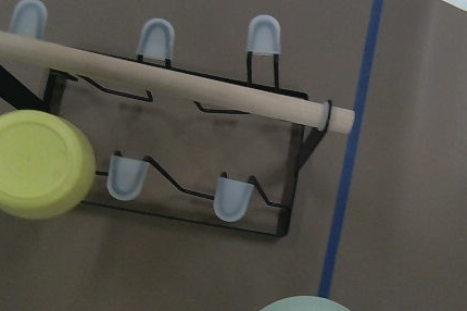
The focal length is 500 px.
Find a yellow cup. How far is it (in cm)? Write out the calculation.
Pixel: (33, 160)
Opposite edges: (15, 215), (49, 114)
Span in pixels = √((49 - 15)² + (215 - 114)²) = 107 px
Real span ≈ 6.1 cm
Distance from the camera = focal length · real span / span in pixels = 500 · 6.1 / 107 = 28.5 cm
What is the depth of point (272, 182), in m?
0.456
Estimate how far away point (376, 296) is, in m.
0.452
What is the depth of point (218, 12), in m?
0.474
